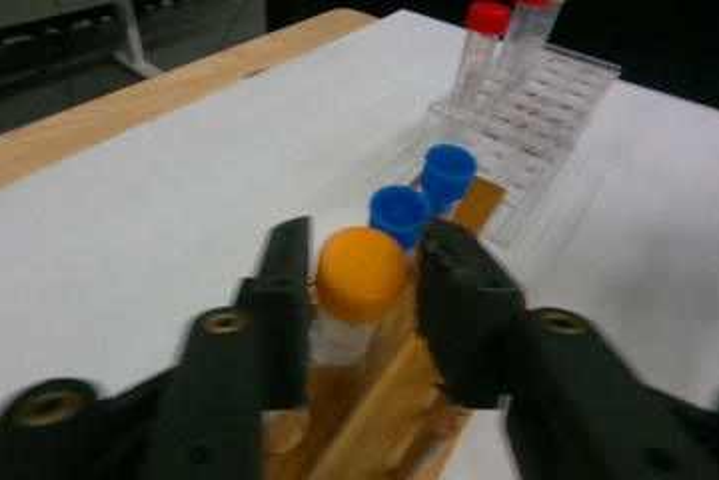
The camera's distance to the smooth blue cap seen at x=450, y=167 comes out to 0.13 m.
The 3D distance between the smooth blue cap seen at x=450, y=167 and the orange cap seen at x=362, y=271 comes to 0.07 m.
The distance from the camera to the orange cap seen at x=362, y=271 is 0.08 m.
